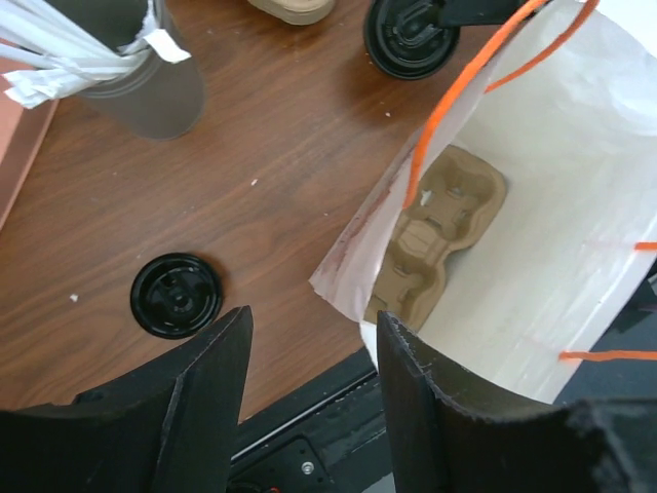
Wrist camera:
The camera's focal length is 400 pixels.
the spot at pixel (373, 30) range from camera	377 mm
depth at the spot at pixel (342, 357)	468 mm
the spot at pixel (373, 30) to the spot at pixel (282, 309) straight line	304 mm
